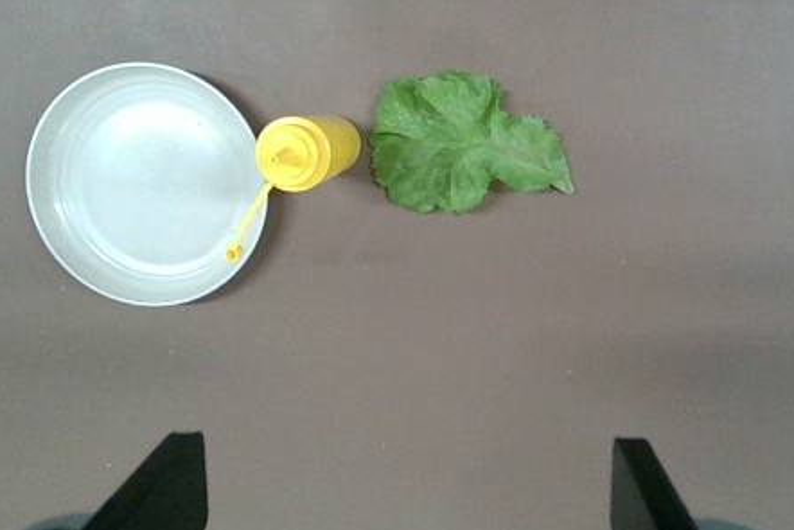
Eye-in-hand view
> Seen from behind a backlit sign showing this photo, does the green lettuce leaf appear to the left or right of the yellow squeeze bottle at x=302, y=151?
left
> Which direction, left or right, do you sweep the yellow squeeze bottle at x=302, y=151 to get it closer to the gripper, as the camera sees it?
right
